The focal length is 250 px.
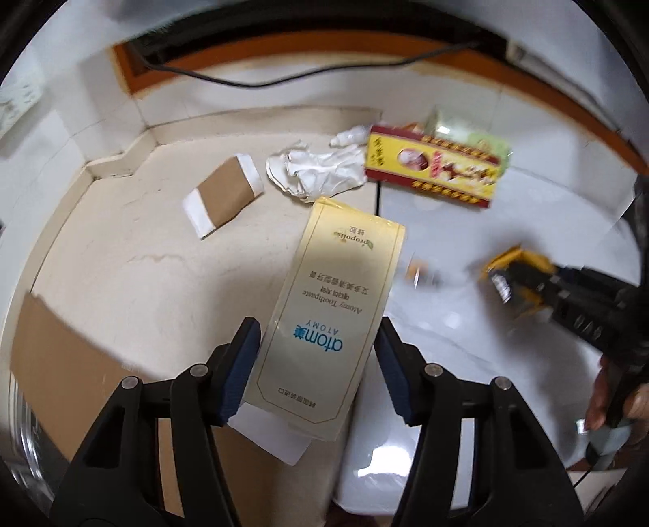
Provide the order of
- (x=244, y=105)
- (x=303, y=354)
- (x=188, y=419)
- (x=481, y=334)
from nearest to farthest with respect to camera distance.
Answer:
(x=188, y=419)
(x=303, y=354)
(x=481, y=334)
(x=244, y=105)

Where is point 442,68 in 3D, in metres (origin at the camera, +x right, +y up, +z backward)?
(0.151, 0.228, -0.211)

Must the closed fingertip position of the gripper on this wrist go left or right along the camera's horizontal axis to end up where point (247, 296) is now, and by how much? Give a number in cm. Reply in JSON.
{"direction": "left", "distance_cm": 6.2}

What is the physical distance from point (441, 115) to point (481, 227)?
15.3 cm

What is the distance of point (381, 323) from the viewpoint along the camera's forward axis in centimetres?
11.1

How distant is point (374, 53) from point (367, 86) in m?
0.049

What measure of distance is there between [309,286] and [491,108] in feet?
1.115

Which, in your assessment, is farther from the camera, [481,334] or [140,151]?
[140,151]

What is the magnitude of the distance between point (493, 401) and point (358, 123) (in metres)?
0.338

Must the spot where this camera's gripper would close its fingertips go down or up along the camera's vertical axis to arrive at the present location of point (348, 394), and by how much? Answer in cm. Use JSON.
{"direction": "down", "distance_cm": 2.9}

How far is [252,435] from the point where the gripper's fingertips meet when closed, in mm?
107

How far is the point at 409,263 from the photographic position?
0.701ft

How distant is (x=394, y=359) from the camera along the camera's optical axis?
0.284ft

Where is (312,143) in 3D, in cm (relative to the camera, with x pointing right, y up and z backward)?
(-0.7, 15.0, -31.0)

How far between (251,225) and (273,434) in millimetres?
194

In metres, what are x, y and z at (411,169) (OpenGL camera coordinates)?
(0.099, 0.092, -0.242)

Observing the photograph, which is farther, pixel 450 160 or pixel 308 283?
pixel 450 160

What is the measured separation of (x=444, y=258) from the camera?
8.41 inches

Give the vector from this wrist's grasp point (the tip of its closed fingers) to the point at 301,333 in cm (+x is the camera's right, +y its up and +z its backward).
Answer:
(-0.8, -0.1, 1.9)

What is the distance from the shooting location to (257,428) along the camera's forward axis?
0.476ft

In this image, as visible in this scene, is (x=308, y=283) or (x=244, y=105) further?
(x=244, y=105)

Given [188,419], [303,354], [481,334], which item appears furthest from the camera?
[481,334]

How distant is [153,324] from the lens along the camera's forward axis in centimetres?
19.7

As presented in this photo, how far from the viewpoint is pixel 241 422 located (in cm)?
14.7

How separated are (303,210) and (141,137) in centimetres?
37.1

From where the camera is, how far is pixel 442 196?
25.2 cm

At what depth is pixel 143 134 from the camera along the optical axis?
0.343 m
